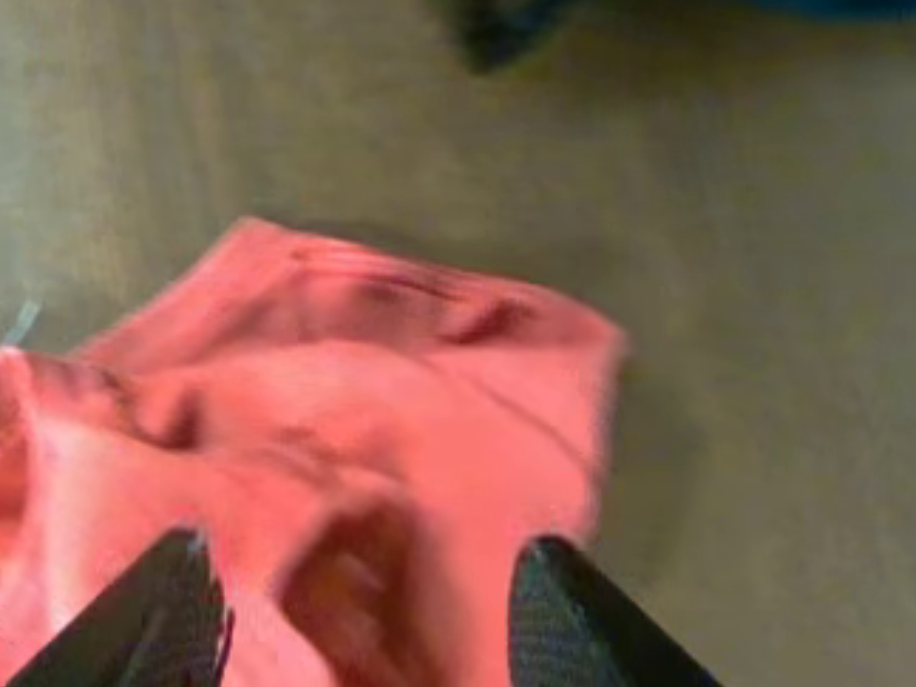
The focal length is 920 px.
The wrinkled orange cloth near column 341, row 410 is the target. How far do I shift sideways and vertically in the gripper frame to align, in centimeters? 0.5 cm left, then 5.2 cm down
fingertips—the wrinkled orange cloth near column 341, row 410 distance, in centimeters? approx. 11.8 cm
